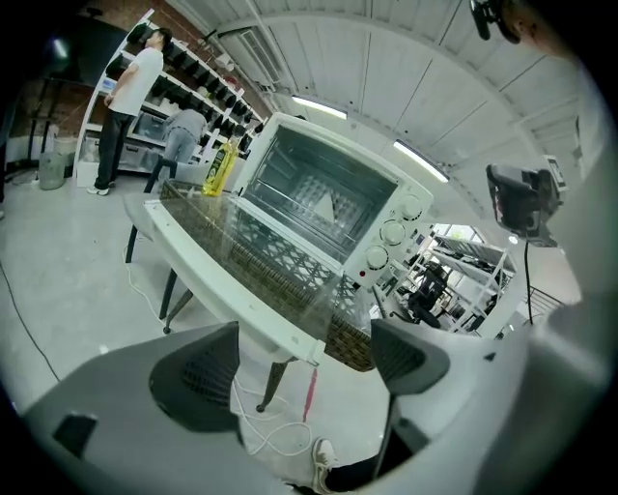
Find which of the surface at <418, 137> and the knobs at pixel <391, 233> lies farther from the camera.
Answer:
The surface at <418, 137>
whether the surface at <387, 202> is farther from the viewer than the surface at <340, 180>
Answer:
No
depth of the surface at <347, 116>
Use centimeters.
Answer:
Approximately 216.6 cm
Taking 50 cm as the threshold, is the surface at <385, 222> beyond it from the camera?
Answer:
No
